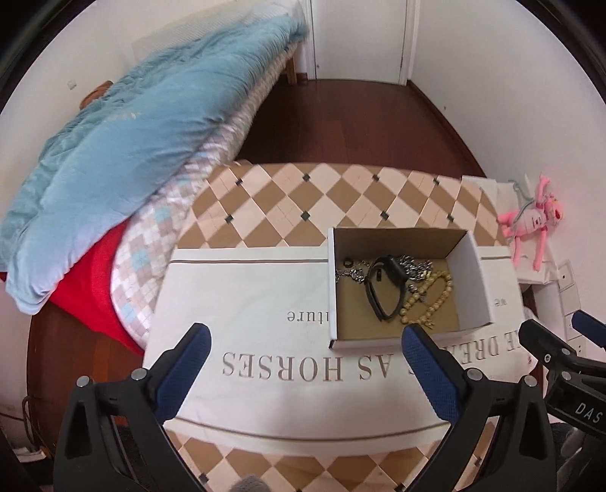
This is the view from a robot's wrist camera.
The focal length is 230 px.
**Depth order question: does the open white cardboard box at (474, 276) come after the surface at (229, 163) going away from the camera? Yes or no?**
no

